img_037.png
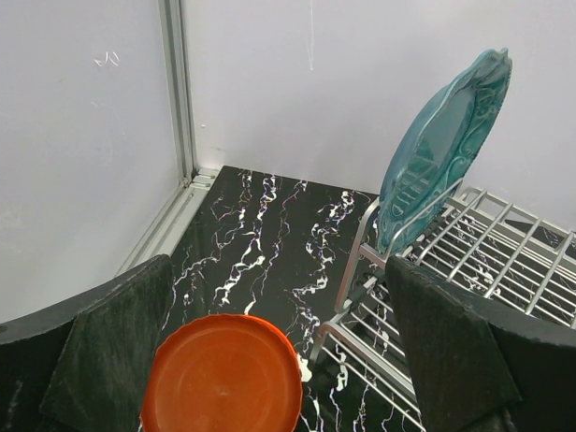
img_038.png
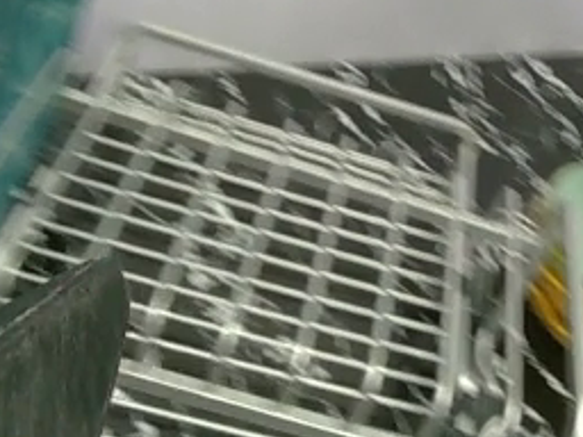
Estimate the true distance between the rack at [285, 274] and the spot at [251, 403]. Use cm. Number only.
32
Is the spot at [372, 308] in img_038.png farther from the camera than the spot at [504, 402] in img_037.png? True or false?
true
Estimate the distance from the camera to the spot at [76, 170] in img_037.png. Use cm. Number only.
45
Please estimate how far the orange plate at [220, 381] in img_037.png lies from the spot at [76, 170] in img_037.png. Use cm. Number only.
31
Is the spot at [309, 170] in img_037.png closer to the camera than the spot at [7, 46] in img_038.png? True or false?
false
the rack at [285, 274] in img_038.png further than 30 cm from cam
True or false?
true
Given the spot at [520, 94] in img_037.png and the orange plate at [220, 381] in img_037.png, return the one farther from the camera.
spot at [520, 94] in img_037.png
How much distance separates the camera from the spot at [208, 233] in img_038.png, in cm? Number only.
70
